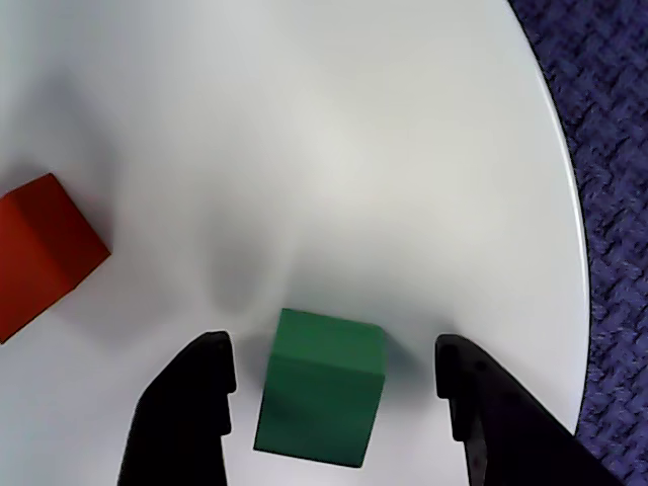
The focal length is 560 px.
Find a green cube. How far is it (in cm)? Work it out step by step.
Pixel: (325, 379)
Opposite edges: (267, 378), (379, 399)
Size in the image = √((379 - 267)² + (399 - 378)²) = 114 px
True size ≈ 2.0 cm
Distance = focal length · true size / size in the image = 560 · 2.0 / 114 = 9.8 cm
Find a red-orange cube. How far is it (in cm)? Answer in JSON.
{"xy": [51, 248], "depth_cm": 8.4}
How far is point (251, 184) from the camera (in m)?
0.100
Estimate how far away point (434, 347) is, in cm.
11.2
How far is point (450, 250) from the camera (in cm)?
10.7
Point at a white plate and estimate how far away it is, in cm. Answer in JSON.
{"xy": [356, 159], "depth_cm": 9.9}
